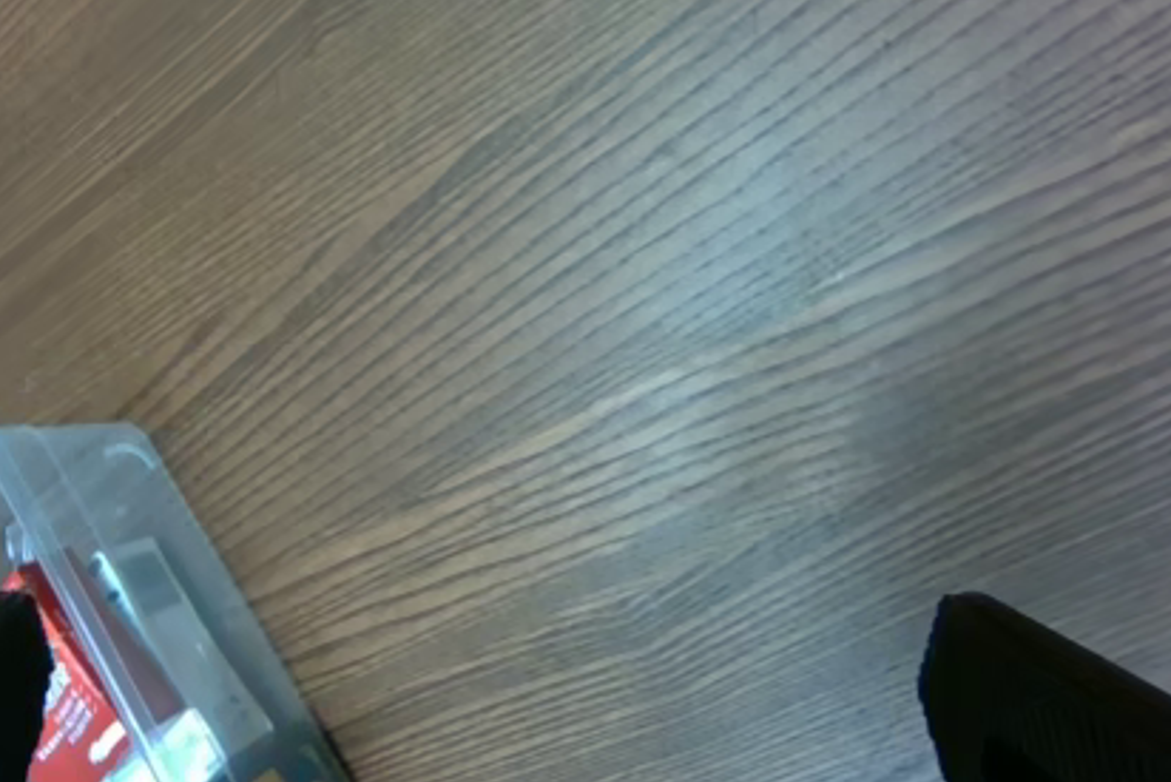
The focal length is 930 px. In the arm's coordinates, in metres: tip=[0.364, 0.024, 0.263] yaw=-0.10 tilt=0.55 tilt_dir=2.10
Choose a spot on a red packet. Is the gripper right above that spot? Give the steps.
Red packet: at (86, 740)
Going straight down, the gripper lands at: (722, 404)
Gap right in the picture ≈ -0.246 m
Gap up in the picture ≈ -0.141 m
Picture right, in the arm's axes = (cos(yaw), sin(yaw)) = (cos(-0.10), sin(-0.10)) = (0.995, -0.100)
Picture up, in the arm's axes = (-sin(yaw), cos(yaw)) = (0.100, 0.995)
Move = gap right × picture right + gap up × picture up = -0.246 × (0.995, -0.100) + (-0.141) × (0.100, 0.995) = (-0.259, -0.116) m
Goal = tip + move = (0.364, 0.024) + (-0.259, -0.116) = (0.105, -0.092) m
Distance to move = √((-0.259)² + (-0.116)²) = 0.284 m
Lined up (within 0.02 m)? 0.284 ≥ 0.02, so no
